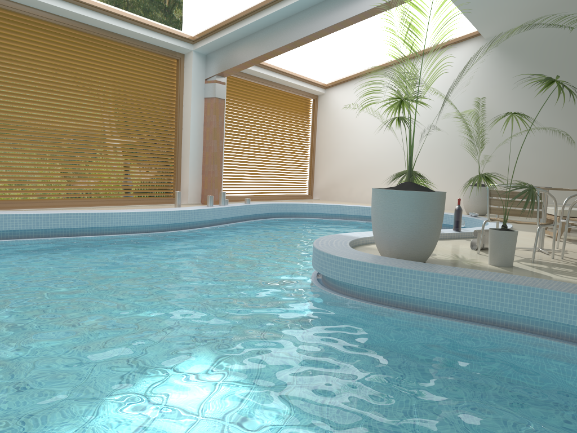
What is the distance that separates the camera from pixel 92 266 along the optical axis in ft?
16.0

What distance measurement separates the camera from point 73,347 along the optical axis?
273cm

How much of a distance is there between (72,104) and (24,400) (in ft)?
23.9

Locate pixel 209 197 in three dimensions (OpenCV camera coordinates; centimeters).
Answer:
(-138, -34, 878)

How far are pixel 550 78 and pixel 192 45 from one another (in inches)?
291

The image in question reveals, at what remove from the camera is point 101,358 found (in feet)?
8.52

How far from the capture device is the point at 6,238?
6.26 meters

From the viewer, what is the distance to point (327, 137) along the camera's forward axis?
1437 cm

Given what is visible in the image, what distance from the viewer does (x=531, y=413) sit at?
7.24 feet

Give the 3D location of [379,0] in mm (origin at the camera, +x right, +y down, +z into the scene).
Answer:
(1475, -3494, 8101)

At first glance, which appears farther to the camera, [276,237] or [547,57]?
[547,57]

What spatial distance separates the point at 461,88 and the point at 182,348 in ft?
37.1

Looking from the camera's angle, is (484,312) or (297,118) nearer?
(484,312)

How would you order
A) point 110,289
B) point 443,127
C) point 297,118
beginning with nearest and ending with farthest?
1. point 110,289
2. point 443,127
3. point 297,118

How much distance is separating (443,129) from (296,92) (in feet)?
13.1

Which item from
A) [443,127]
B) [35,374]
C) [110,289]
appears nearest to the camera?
[35,374]

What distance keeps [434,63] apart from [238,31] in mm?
5666

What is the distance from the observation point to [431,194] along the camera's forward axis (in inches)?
167

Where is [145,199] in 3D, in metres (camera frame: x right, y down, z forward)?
(-2.73, -0.33, 9.51)

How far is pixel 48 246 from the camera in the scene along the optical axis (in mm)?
5905

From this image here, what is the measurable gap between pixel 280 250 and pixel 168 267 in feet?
6.07

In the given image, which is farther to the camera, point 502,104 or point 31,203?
point 502,104

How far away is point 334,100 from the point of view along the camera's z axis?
46.5 ft
